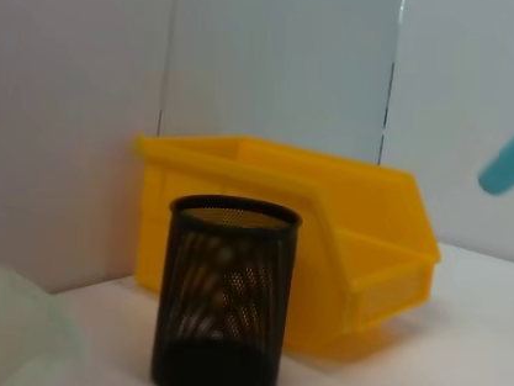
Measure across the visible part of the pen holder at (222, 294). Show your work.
Physical span ≈ 7.6 cm
Opposite edges: (161, 286), (287, 302)
Apparent span = √((287 − 161)² + (302 − 286)²) = 127 px
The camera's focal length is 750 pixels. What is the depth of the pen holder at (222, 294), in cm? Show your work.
Distance = focal length × physical span / apparent span = 750 × 7.6 / 127 = 44.9 cm
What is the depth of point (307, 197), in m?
0.503
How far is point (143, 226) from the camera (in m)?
0.605
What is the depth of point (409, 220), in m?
0.604
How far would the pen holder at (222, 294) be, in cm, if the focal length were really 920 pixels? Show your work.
Distance = focal length × physical span / apparent span = 920 × 7.6 / 127 = 55.1 cm
